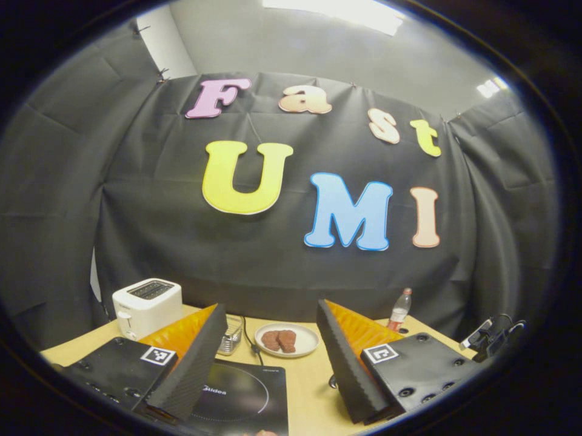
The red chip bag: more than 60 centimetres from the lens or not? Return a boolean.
No red chip bag in view.

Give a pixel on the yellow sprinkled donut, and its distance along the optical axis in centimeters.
No yellow sprinkled donut visible.

